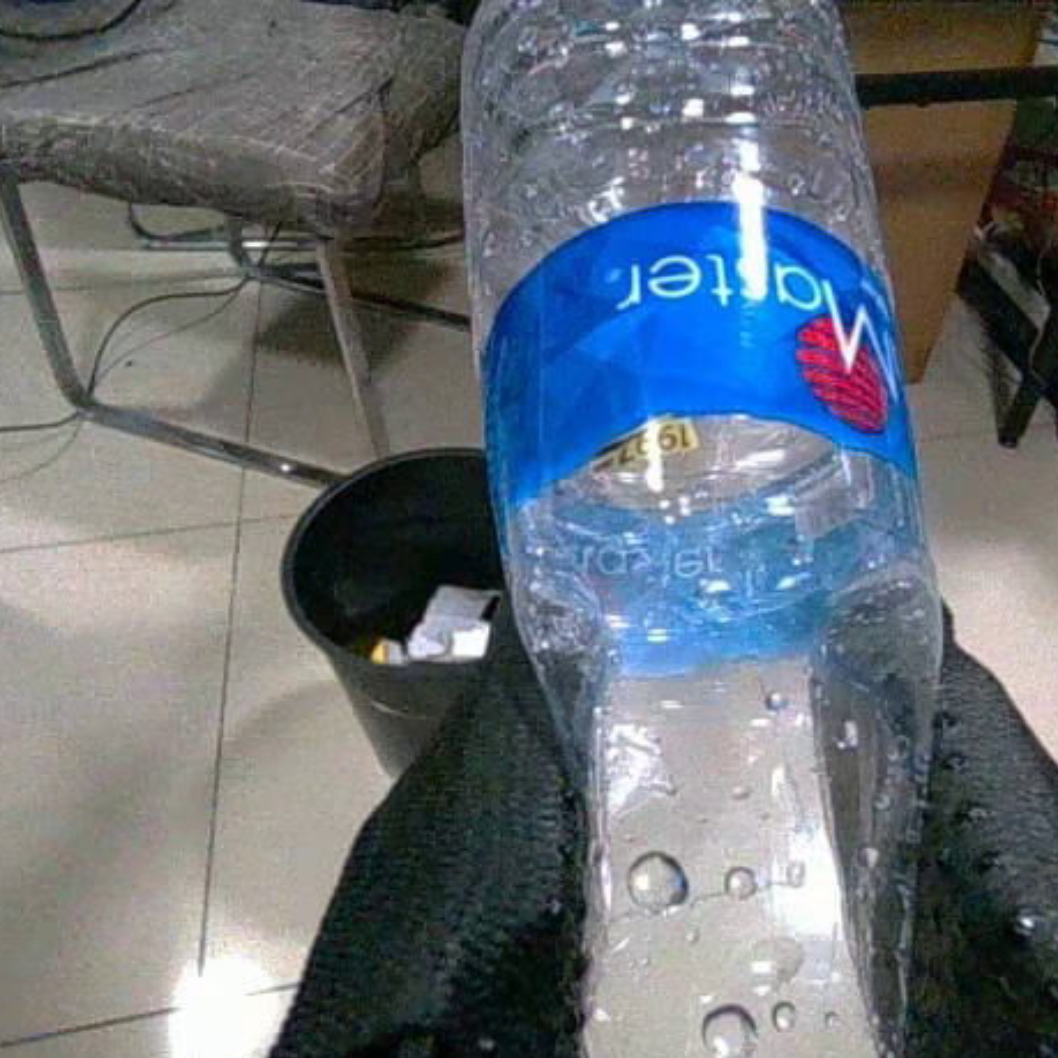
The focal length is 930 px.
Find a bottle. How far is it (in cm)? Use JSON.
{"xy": [706, 482], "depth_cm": 7.8}
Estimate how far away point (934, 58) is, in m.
0.937
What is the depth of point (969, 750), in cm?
7.1
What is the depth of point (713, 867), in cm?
7.3
